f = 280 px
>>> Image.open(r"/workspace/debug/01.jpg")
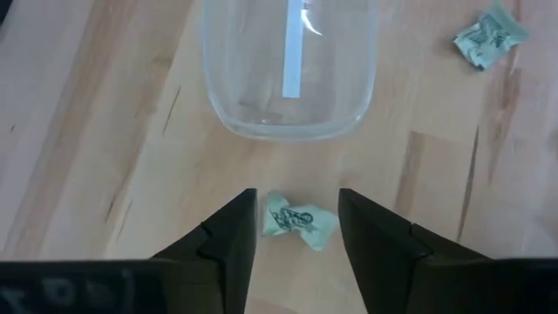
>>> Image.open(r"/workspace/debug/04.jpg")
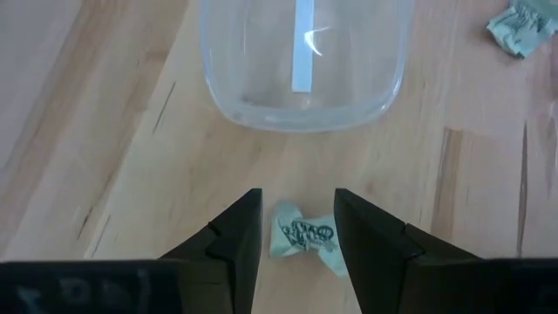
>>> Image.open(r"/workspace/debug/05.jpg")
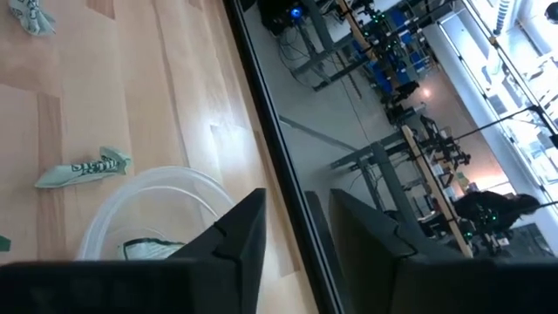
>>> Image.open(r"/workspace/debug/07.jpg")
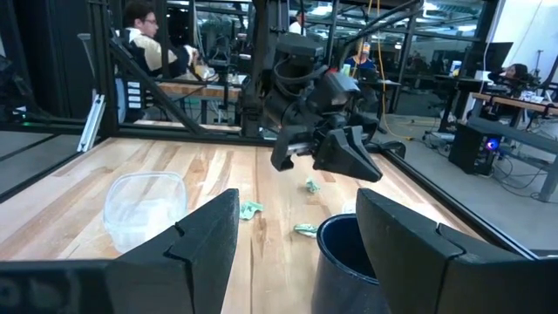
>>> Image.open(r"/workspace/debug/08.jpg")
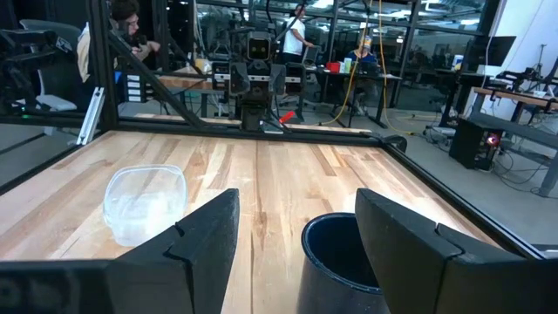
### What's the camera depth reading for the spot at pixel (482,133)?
About 292.6 cm.

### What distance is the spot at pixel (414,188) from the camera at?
Depth: 55.5 cm.

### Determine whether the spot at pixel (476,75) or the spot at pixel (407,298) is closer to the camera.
The spot at pixel (407,298), I think.

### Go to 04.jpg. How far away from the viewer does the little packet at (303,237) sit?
I'd estimate 14.2 cm.

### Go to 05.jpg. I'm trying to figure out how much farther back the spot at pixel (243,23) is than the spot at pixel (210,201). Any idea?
My estimate is 19.3 cm.

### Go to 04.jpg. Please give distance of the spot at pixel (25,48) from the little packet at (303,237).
Just about 21.7 cm.

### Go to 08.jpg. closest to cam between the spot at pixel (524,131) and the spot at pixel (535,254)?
Closer: the spot at pixel (535,254)

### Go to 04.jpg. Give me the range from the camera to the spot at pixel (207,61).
That's 17.7 cm.

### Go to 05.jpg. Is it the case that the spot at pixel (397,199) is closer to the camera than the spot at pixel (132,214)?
No

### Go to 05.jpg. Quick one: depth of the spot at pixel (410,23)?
Estimated at 409.1 cm.

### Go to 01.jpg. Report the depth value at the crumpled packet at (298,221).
Roughly 17.7 cm.

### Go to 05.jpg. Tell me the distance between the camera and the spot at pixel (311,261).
Maybe 31.9 cm.

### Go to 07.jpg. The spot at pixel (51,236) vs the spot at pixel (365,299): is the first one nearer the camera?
No

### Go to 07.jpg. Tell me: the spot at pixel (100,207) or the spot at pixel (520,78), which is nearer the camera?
The spot at pixel (100,207) is nearer the lens.

